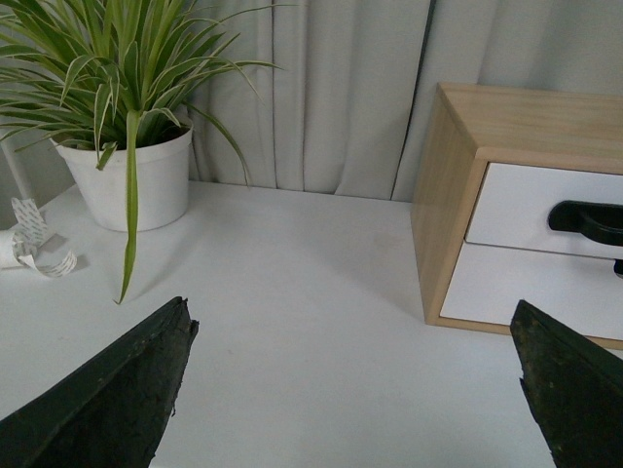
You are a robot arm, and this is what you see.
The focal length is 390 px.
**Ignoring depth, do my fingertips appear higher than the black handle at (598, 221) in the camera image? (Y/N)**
N.

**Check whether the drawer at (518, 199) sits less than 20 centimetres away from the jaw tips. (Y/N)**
N

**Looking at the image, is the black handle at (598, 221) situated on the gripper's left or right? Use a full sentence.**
Relative to the end effector, the black handle at (598, 221) falls on the right.

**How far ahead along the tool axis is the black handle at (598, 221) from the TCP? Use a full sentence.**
Measured along the approach axis, the fingertips are short of the black handle at (598, 221) by 20.6 centimetres.

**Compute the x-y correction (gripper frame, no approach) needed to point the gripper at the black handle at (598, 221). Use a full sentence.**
Aligning the claw with the black handle at (598, 221) in gripper coordinates takes 22.9 centimetres right and 7.7 centimetres down.

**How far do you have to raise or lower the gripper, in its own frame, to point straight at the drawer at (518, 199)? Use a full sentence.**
The gripper's vertical error to the drawer at (518, 199), expressed in its own frame, is 6.9 centimetres down.

